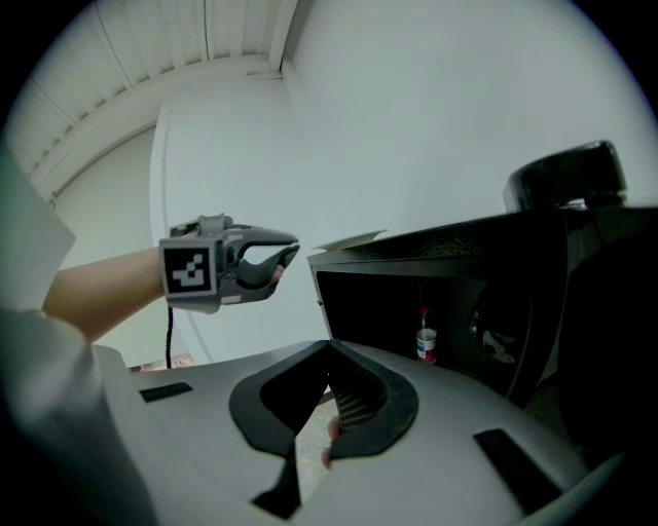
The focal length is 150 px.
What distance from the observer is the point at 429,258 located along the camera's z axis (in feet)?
0.311

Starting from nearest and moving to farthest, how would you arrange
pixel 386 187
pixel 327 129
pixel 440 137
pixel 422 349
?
pixel 440 137, pixel 422 349, pixel 386 187, pixel 327 129

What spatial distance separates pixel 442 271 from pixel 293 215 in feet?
2.866

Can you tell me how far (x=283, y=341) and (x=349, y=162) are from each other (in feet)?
3.290

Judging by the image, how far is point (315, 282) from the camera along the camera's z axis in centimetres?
33.8

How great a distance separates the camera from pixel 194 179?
25.83 inches

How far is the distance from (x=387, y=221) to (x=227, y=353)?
41.44 inches

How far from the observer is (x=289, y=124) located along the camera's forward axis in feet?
2.761

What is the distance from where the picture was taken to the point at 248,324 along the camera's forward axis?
771 millimetres

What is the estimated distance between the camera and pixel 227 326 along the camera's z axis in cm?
72.9

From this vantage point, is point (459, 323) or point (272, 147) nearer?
point (459, 323)

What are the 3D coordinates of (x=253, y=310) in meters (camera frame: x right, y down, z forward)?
(-0.413, 0.256, 0.784)

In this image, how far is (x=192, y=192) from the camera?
25.87 inches

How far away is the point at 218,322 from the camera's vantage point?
2.337ft

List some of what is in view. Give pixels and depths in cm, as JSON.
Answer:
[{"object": "small red-capped bottle", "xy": [424, 338], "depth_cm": 39.7}]

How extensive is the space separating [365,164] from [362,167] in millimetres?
22

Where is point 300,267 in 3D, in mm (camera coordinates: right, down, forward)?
(-161, 20, 881)

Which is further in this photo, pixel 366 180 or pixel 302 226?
pixel 302 226
